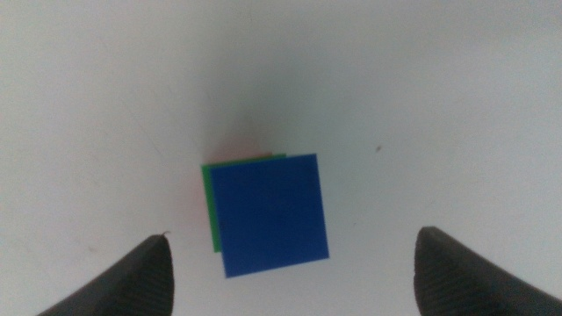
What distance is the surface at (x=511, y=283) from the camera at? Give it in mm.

84 millimeters

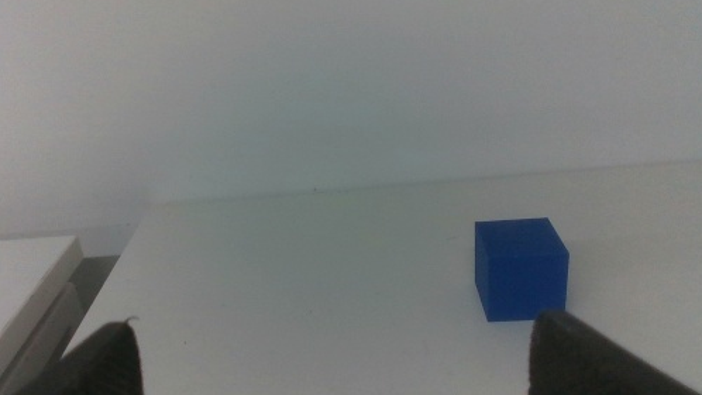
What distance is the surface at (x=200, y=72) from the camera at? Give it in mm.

588 millimeters

